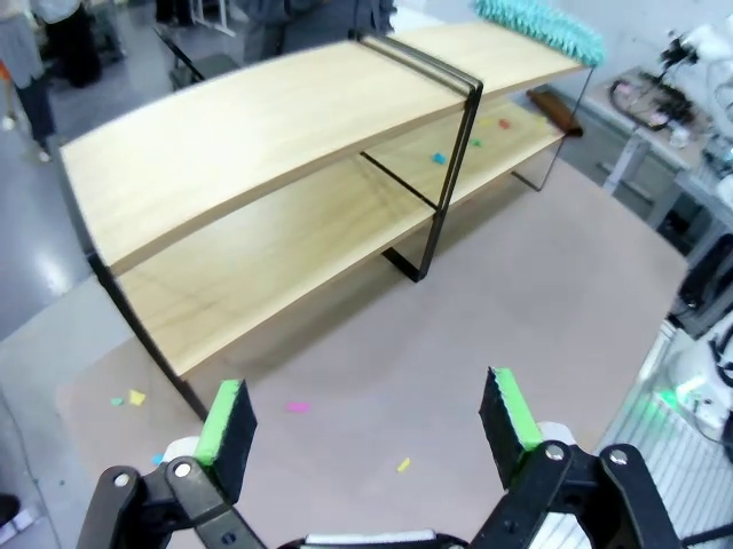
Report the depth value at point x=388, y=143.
Roughly 26.0 in.
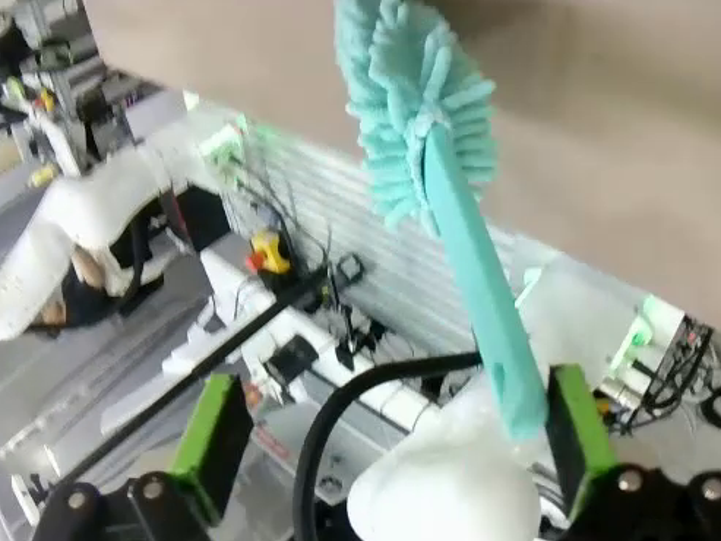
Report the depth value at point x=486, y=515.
Roughly 14.7 in.
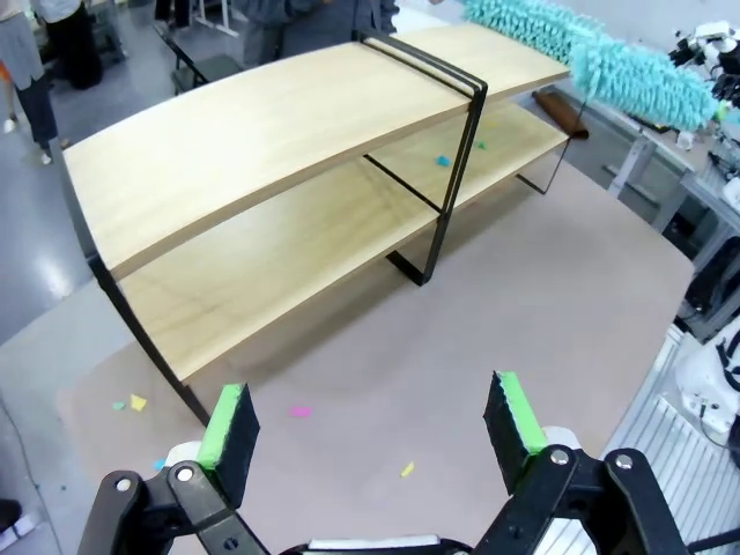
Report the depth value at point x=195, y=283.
Roughly 18.3 in.
